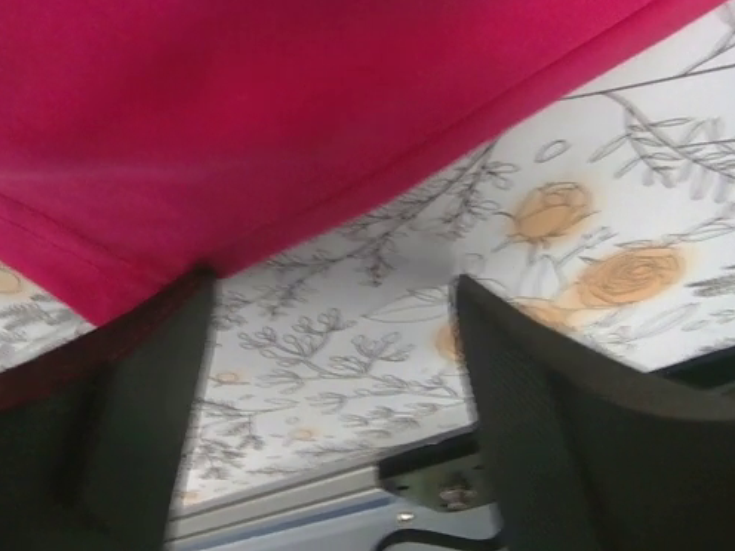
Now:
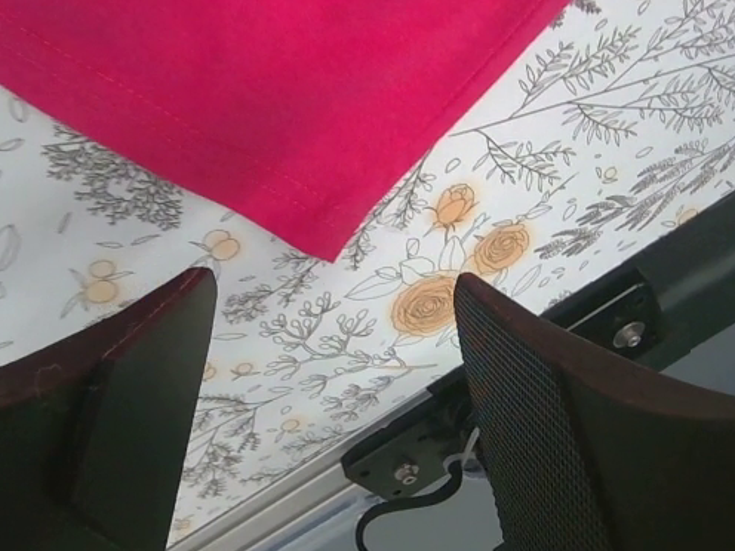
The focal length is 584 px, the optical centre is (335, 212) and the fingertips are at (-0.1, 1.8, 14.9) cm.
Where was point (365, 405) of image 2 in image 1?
[401, 427]
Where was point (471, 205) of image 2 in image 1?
[583, 214]
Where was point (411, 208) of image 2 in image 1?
[469, 211]
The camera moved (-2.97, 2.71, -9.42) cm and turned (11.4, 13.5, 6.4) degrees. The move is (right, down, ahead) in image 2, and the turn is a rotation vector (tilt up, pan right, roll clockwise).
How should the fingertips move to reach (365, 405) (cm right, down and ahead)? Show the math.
Match in image 1: (401, 427)
Lens distortion: small
Corrected for the turn = (401, 427) rotated by (-11.4, -13.5, -6.4) degrees = (295, 568)
Parallax in y = 568 - 405 = 163 px
Pixels from centre = 568 - 212 = 356 px
Depth = (focal length × move down - pixels from centre × move ahead) / parallax = (584 × 2.71 - 356 × (-9.42)) / 163 = (1582.64 - (-3353.52)) / 163 = 4936.16 / 163 = 30.3 cm
Right of the camera = (x - centre x) × depth / focal length = (365 - 335) × 30.3 / 584 = 1.6 cm
Down from the camera = (y - centre y) × depth / focal length = (405 - 212) × 30.3 / 584 = 10.0 cm
Offset = (right, down, depth) - fingertips = (1.6, 10.0, 30.3) - (-0.1, 1.8, 14.9) = (1.7, 8.2, 15.4) cm
Between the fingers? no
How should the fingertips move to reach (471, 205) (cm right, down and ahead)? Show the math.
Match in image 1: (583, 214)
Lens distortion: small
Corrected for the turn = (583, 214) rotated by (-11.4, -13.5, -6.4) degrees = (440, 309)
Parallax in y = 309 - 205 = 104 px
Pixels from centre = 309 - 212 = 97 px
Depth = (focal length × move down - pixels from centre × move ahead) / parallax = (584 × 2.71 - 97 × (-9.42)) / 104 = (1582.64 - (-913.74)) / 104 = 2496.38 / 104 = 24.0 cm
Right of the camera = (x - centre x) × depth / focal length = (471 - 335) × 24.0 / 584 = 5.6 cm
Down from the camera = (y - centre y) × depth / focal length = (205 - 212) × 24.0 / 584 = -0.3 cm
Offset = (right, down, depth) - fingertips = (5.6, -0.3, 24.0) - (-0.1, 1.8, 14.9) = (5.7, -2.1, 9.1) cm
Between the fingers? no
